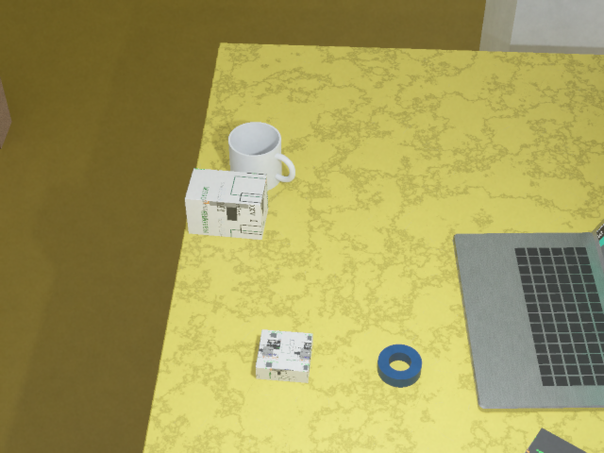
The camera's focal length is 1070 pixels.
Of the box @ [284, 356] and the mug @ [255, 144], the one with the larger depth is the mug.
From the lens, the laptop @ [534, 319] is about 1.56 metres away.
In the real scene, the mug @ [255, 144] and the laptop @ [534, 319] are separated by 0.56 metres, point to point.
